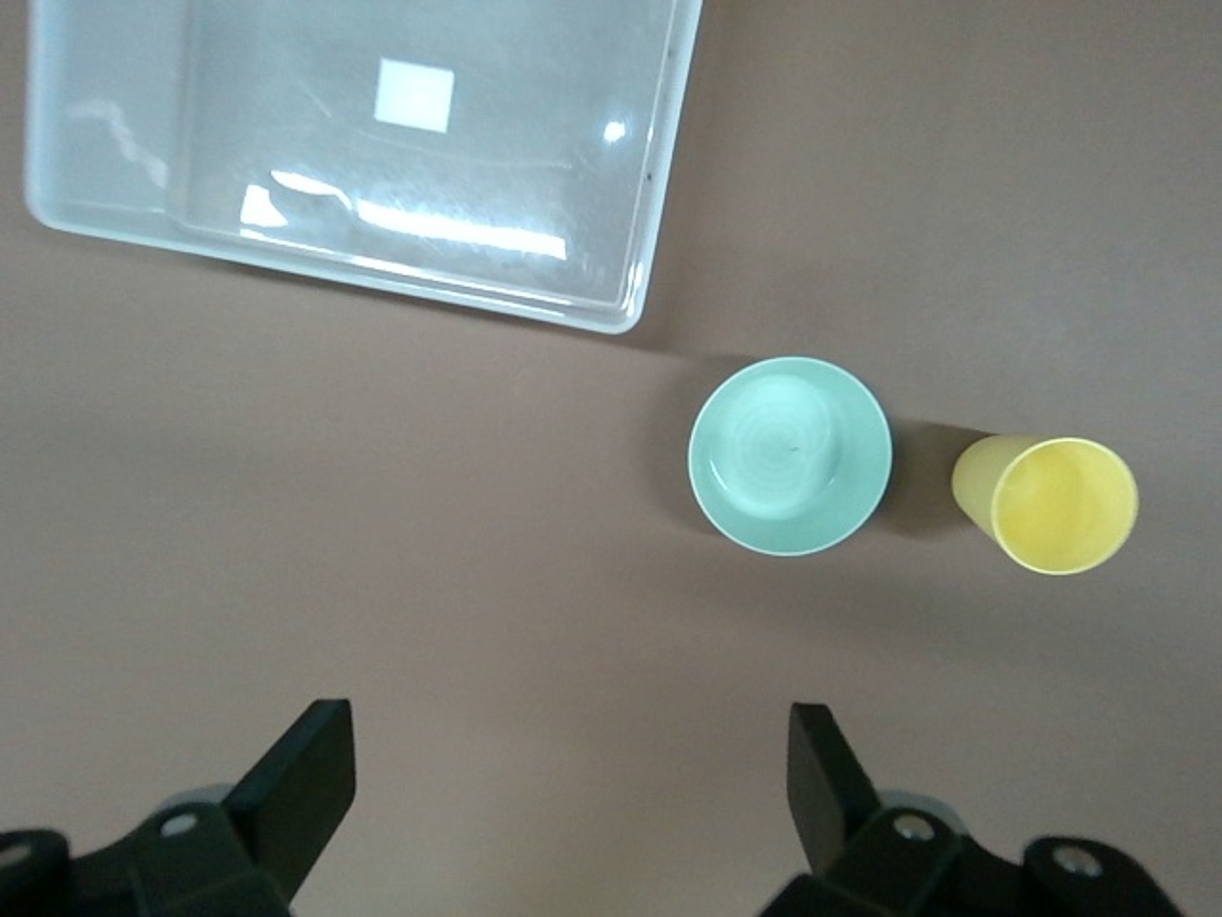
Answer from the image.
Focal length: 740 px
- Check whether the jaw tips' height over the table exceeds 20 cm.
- yes
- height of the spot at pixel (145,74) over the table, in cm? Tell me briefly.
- Its height is 2.4 cm.
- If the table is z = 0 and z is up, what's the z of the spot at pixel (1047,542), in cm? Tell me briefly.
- Its height is 4.8 cm.
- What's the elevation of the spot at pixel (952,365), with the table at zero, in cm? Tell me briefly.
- It's 0.0 cm up.
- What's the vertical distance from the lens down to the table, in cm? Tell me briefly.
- The camera is at 47.8 cm.
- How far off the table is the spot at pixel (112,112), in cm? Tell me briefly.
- Its height is 4.6 cm.
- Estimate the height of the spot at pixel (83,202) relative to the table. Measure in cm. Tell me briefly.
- Its height is 6.6 cm.
